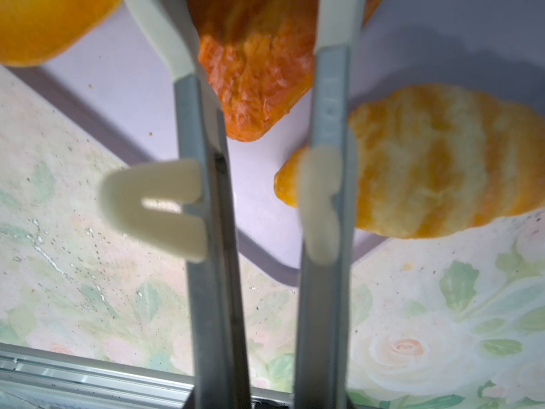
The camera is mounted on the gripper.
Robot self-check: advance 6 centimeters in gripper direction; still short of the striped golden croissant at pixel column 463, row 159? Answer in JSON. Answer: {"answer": false}
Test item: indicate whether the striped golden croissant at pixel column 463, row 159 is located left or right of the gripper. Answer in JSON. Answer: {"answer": "right"}
